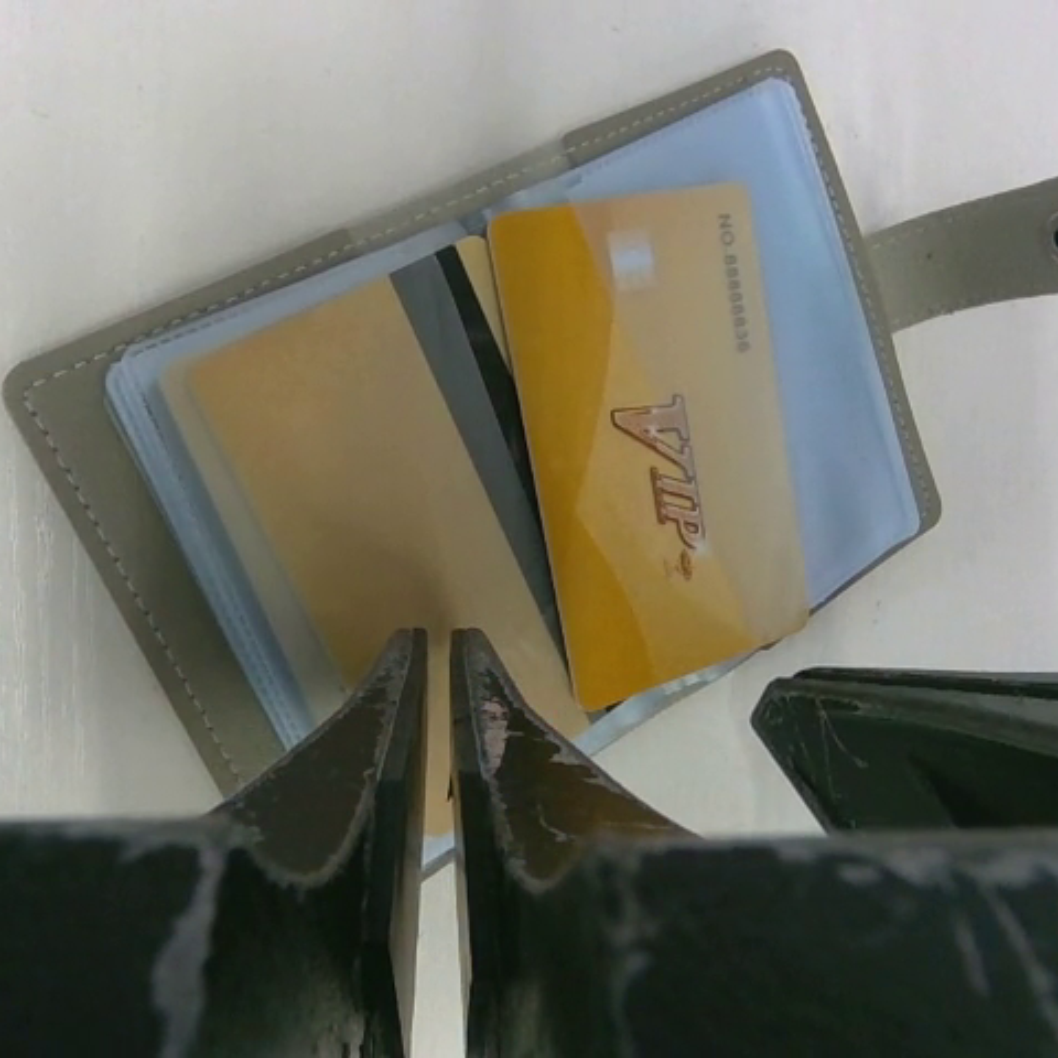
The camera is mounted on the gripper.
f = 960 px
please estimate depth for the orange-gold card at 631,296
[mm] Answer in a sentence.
The range from the camera to the orange-gold card at 631,296 is 165 mm.
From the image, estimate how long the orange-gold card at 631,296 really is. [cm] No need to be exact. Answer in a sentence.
The longest side of the orange-gold card at 631,296 is approximately 9 cm.
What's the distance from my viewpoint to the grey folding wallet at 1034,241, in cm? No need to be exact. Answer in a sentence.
Relative to the camera, the grey folding wallet at 1034,241 sits at a depth of 17 cm.
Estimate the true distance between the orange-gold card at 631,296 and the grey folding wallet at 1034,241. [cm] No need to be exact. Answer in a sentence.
From the orange-gold card at 631,296 to the grey folding wallet at 1034,241 it is 8 cm.
